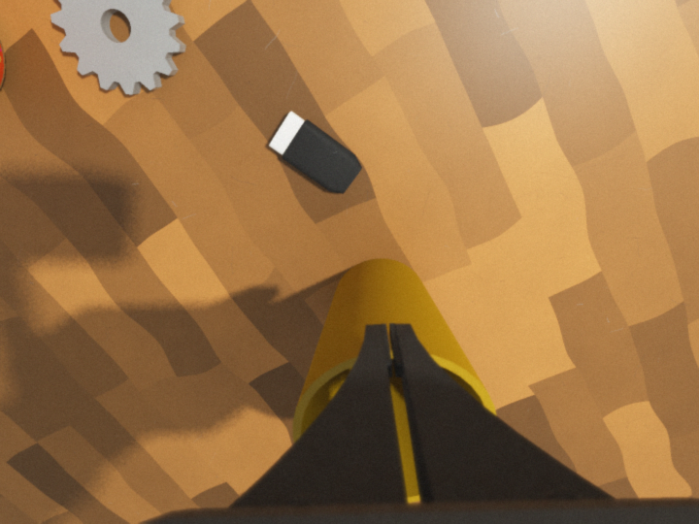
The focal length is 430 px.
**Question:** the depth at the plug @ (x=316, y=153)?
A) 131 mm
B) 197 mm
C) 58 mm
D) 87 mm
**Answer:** B

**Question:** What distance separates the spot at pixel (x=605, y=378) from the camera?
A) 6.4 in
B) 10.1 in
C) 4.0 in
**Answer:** B

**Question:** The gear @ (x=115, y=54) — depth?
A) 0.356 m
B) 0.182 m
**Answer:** B

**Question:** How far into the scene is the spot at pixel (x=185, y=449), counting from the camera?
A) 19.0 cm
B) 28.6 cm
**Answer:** B

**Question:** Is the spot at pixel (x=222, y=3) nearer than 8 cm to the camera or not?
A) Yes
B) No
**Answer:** B

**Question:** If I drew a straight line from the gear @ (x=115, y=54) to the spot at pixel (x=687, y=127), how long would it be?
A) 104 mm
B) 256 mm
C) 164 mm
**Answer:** B

